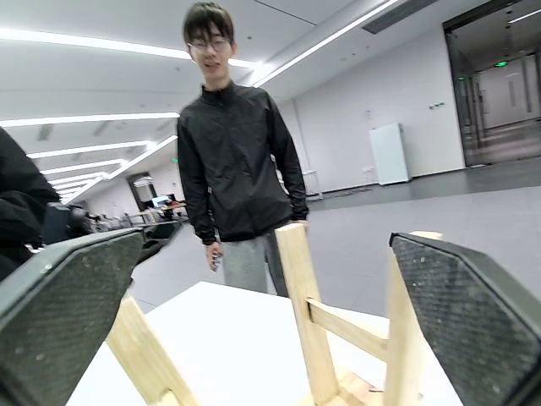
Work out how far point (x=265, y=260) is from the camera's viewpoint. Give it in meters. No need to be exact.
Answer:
Close to 1.14 meters.
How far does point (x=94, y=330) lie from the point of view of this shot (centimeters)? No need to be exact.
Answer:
It's about 7 centimeters away.
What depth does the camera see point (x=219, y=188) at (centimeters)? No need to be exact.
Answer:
Maybe 101 centimeters.
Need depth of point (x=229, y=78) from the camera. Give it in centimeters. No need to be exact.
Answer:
Approximately 94 centimeters.
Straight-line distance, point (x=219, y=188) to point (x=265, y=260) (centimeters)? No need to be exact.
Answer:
About 38 centimeters, straight-line.
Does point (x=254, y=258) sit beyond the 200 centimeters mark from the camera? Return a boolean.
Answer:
False
